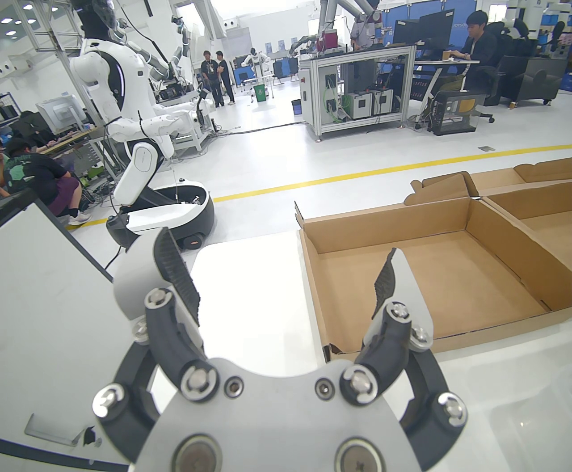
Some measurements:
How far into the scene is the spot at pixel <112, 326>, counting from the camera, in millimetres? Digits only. 515
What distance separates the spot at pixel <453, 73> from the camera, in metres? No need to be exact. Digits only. 2.54
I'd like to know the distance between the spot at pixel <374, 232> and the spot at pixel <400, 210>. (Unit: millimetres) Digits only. 59
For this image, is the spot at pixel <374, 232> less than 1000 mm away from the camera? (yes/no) yes
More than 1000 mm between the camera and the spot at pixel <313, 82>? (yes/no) yes
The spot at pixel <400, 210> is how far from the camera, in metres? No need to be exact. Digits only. 0.38
